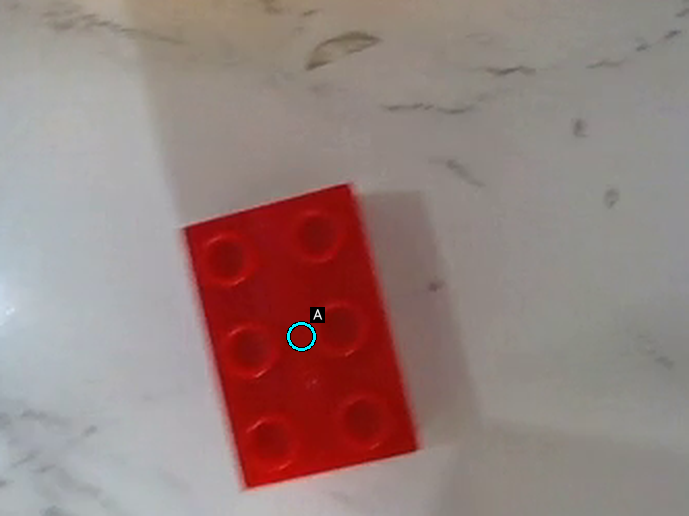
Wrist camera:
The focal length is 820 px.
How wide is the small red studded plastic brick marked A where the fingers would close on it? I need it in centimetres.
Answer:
about 3 cm
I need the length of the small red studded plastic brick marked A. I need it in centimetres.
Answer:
about 5 cm
